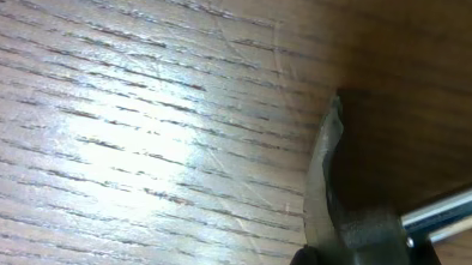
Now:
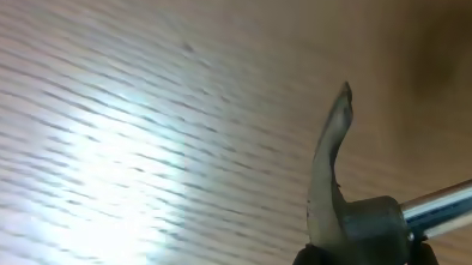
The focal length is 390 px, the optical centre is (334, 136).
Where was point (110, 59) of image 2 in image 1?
out of view
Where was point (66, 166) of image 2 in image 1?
out of view
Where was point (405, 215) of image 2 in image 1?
on the gripper
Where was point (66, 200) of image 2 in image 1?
out of view
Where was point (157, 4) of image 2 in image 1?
out of view
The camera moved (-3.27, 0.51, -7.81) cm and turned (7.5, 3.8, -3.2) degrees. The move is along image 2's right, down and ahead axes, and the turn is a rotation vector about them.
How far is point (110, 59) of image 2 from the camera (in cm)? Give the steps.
Same point in image 1: out of view, so can't triangulate
Estimated depth ≈ 14.9 cm
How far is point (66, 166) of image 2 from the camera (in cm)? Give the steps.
Same point in image 1: out of view, so can't triangulate
Estimated depth ≈ 16.0 cm
